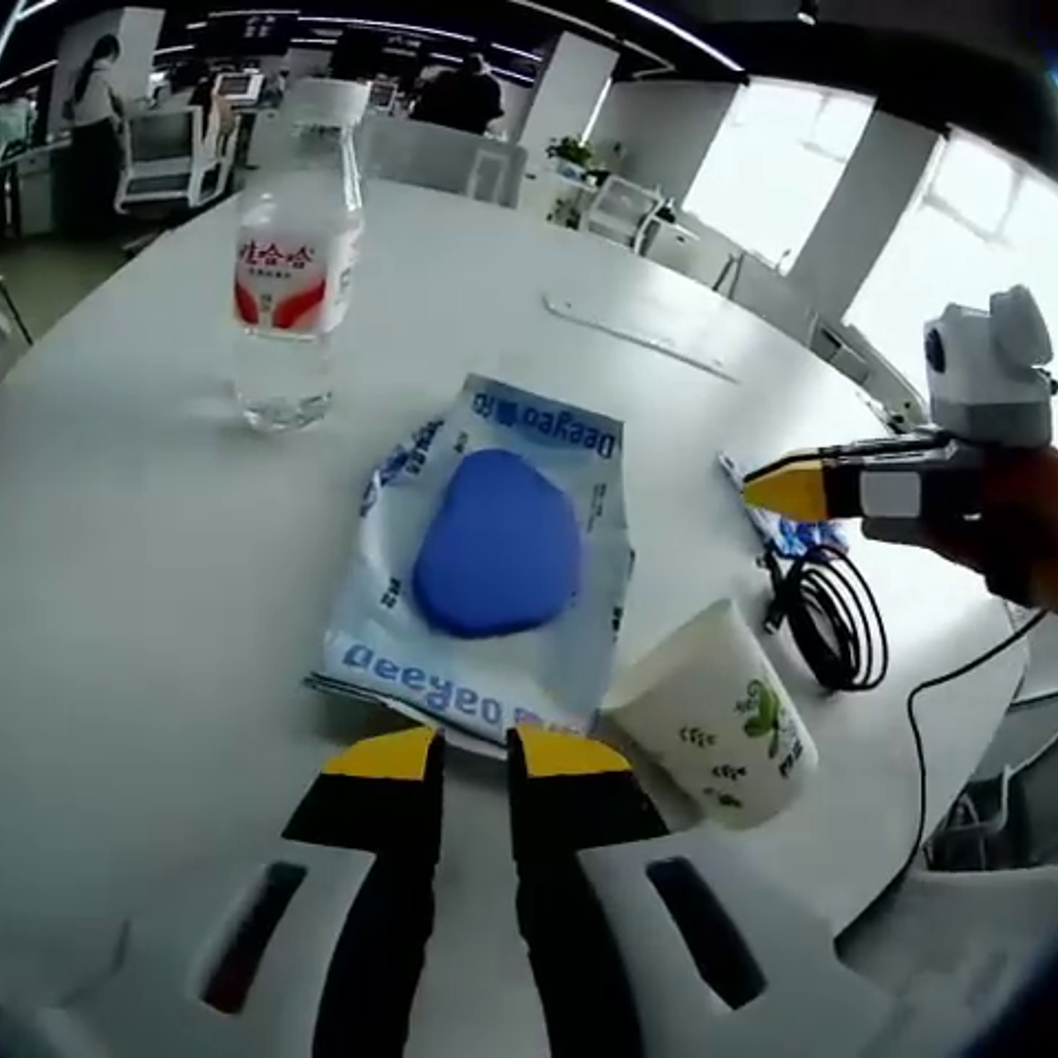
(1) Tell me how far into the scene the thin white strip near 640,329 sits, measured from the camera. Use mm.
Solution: ~513 millimeters
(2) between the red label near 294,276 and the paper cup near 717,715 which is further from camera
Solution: the red label
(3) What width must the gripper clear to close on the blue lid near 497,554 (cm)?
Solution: ~7.1 centimeters
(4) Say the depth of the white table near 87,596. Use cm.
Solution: ~13.9 centimeters
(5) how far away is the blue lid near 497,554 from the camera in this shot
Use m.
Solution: ~0.204 meters
